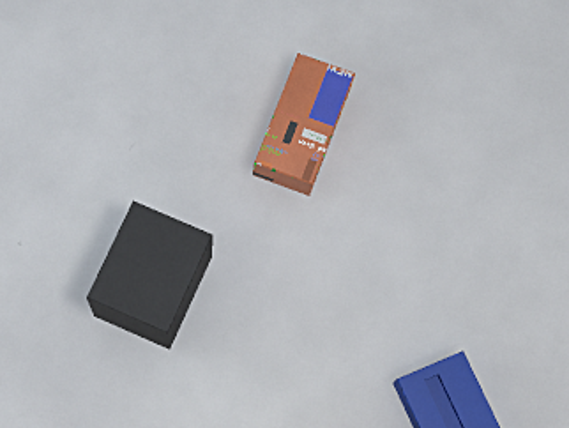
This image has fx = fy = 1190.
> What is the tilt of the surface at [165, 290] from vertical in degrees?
90°
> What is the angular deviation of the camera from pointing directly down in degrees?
17°
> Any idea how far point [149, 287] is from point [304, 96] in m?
0.149m
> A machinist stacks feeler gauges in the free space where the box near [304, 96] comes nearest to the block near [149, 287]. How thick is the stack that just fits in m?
0.055m
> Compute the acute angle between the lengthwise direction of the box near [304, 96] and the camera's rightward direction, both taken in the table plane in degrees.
70°
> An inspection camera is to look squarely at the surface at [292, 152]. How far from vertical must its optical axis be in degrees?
0°
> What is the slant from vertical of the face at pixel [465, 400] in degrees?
89°
